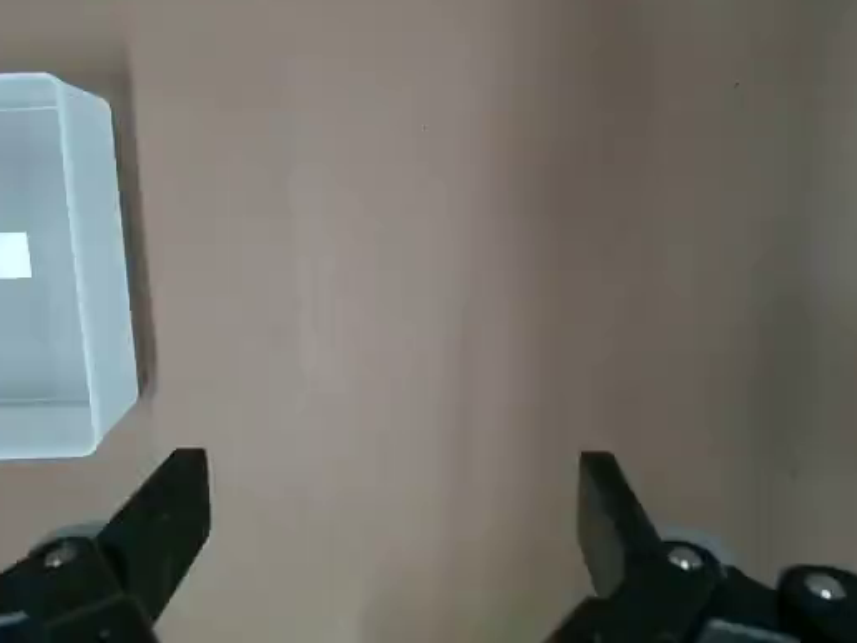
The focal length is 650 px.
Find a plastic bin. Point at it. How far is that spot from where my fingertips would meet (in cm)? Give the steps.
Where the fingertips would meet: pixel (397, 462), depth ~ 15.6 cm
Plastic bin: pixel (5, 269), depth ~ 62.9 cm
Ahead = object depth - fingertip depth = 62.9 - 15.6 = 47.3 cm
Right of the fingertips ~ -41.1 cm
Down from the fingertips ~ -3.4 cm
Straight-line distance = sqrt(ahead**2 + right**2 + down**2) = sqrt(47.3**2 + (-41.1)**2 + (-3.4)**2) = 62.8 cm
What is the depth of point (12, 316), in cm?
63.6
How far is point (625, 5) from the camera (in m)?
0.597
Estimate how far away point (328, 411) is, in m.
0.649
